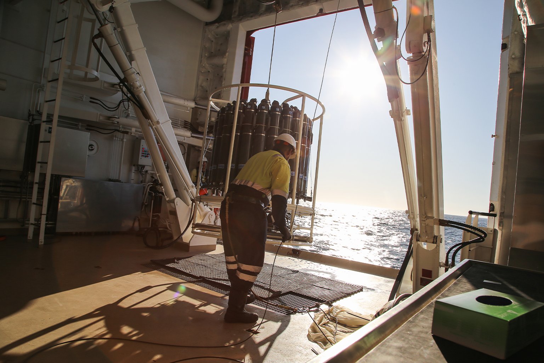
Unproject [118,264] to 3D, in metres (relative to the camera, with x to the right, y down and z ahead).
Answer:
(-2.38, 1.28, 5.31)

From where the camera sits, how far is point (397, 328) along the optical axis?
761 mm

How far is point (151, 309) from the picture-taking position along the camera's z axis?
140 inches

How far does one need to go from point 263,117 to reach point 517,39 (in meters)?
2.93

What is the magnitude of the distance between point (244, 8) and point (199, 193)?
6138 millimetres

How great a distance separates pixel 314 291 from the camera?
4.66m

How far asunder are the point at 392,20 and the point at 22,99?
810 centimetres

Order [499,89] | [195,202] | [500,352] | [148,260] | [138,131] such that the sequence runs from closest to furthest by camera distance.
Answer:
[500,352], [499,89], [195,202], [148,260], [138,131]

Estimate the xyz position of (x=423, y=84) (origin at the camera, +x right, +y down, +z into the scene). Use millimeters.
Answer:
(1195, -763, 2693)

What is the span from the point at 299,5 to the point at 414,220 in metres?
7.28

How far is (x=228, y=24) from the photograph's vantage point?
1031cm

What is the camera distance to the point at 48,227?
7418mm

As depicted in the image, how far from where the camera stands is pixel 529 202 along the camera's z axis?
1618 millimetres

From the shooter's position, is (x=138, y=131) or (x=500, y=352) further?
(x=138, y=131)

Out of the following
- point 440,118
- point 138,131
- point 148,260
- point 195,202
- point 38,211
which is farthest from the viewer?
point 138,131

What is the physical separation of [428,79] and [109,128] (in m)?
8.24

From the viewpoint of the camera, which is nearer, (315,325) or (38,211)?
(315,325)

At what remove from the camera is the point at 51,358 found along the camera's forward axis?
2371mm

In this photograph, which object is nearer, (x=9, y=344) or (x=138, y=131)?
(x=9, y=344)

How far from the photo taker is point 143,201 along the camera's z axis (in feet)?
28.7

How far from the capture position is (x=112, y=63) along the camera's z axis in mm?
8906

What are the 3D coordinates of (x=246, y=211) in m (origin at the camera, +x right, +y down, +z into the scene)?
(-0.26, 0.31, 3.47)

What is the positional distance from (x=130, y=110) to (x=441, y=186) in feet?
27.9
